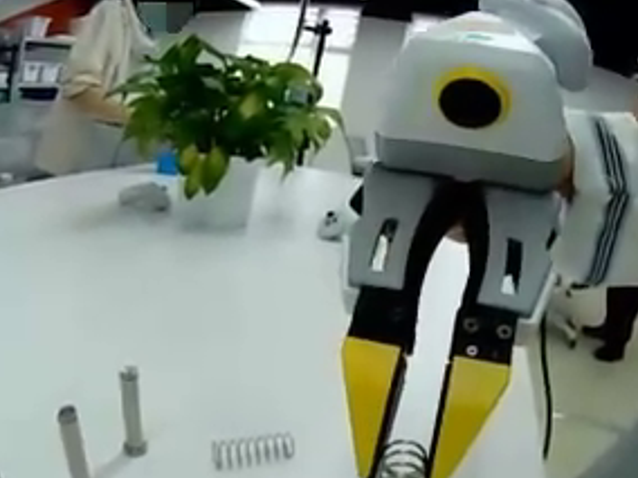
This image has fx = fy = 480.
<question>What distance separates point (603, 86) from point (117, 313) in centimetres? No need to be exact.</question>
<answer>569</answer>
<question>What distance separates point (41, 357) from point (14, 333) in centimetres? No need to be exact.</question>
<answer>6</answer>
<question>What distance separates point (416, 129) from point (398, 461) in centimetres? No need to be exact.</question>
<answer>12</answer>
